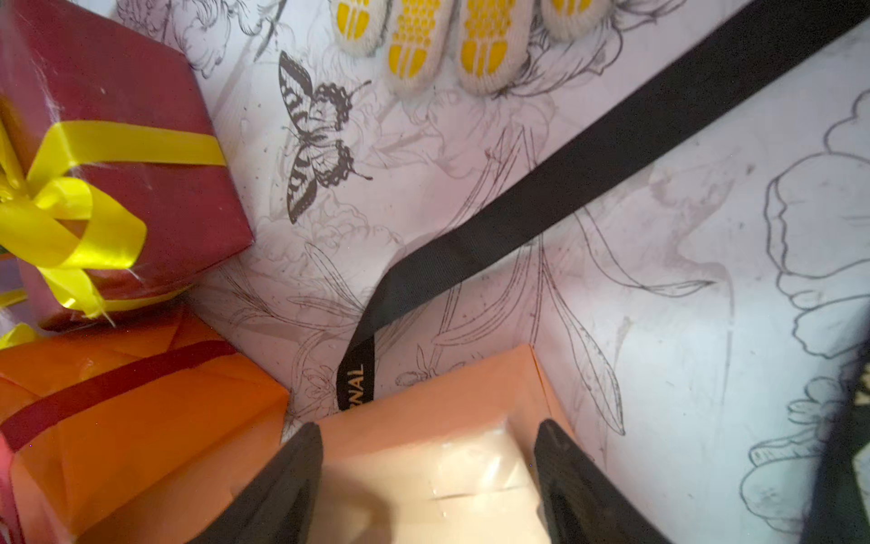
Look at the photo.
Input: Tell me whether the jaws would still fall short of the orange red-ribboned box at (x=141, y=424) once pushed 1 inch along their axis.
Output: yes
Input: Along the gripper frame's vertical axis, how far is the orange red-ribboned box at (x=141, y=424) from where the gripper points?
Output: 5.4 cm down
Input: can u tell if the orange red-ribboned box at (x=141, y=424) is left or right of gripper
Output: left
